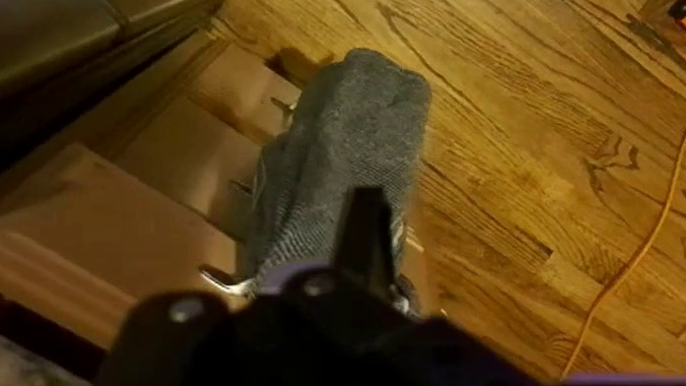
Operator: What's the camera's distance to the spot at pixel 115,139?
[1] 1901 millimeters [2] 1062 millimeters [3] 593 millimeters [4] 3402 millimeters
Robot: [3]
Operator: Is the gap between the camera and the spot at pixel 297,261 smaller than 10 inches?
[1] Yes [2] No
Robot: [2]
